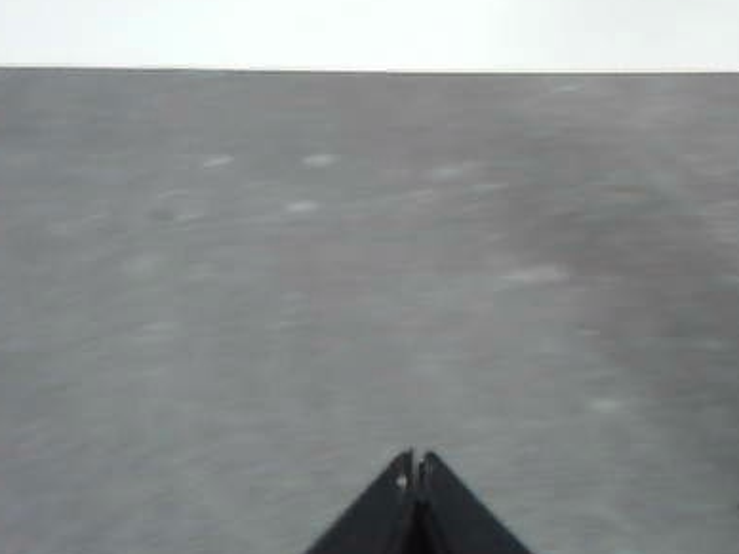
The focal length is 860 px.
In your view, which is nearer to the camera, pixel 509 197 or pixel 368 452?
pixel 368 452

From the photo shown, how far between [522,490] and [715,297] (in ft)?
0.600

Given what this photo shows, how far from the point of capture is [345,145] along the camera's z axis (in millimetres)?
592

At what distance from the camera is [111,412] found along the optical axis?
33.7cm

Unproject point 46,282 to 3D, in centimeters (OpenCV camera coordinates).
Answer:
(-15.3, 0.3, 42.1)

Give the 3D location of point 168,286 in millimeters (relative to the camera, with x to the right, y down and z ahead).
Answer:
(-96, 5, 421)

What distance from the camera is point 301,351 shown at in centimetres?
37.6

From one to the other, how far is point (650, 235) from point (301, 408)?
0.811ft

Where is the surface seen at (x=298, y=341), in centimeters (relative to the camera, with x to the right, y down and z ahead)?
(-3.1, 2.9, 38.2)

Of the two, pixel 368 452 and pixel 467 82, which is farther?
pixel 467 82

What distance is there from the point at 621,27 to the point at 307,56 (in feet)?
0.883

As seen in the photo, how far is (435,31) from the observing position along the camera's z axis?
28.68 inches

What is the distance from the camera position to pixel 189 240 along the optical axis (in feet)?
1.520

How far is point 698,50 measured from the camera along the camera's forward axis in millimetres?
757

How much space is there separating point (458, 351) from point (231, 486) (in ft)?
0.403

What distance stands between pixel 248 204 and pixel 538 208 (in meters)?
0.170

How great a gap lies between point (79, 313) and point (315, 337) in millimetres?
108

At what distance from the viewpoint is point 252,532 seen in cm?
28.4

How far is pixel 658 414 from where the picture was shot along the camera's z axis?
34.3 centimetres

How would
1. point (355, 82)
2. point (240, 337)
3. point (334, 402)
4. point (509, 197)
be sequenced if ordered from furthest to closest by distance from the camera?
1. point (355, 82)
2. point (509, 197)
3. point (240, 337)
4. point (334, 402)

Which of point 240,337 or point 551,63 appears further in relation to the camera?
point 551,63

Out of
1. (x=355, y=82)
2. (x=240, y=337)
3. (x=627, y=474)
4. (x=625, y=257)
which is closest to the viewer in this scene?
(x=627, y=474)

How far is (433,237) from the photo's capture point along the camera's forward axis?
0.474 metres
